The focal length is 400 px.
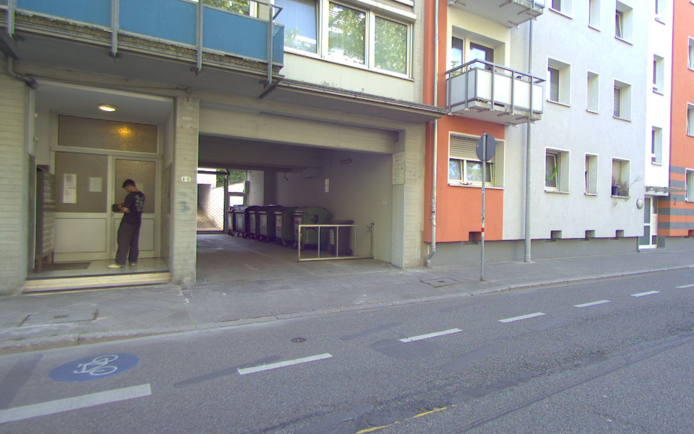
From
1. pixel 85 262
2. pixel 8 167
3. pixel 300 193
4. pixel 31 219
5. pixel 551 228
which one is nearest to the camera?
pixel 8 167

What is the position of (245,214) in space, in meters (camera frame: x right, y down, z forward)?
(-4.53, -0.09, 18.22)

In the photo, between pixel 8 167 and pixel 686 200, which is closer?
pixel 8 167

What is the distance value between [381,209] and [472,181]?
9.02 feet

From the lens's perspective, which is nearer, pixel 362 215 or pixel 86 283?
pixel 86 283

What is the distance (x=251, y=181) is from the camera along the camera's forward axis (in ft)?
68.0

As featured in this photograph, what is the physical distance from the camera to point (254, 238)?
54.5 ft

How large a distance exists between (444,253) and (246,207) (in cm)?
1050

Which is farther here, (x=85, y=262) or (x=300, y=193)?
(x=300, y=193)

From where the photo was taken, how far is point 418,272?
929 centimetres

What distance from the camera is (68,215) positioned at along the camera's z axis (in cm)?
883

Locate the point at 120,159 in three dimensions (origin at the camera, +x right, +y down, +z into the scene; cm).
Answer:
(-516, -127, 929)

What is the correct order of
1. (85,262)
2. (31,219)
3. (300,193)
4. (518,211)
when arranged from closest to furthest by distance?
(31,219)
(85,262)
(518,211)
(300,193)

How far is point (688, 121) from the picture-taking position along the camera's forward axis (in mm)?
17628

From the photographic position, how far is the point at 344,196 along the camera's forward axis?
13.0 m

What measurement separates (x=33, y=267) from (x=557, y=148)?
14.0 metres

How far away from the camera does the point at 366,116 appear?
949 centimetres

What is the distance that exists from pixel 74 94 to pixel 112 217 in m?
2.76

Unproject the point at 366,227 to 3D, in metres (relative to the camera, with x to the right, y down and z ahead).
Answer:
(0.60, 0.28, 11.80)

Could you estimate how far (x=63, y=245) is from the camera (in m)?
8.81

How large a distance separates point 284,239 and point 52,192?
731 centimetres

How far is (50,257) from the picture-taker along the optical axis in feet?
28.6

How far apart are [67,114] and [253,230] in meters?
9.18
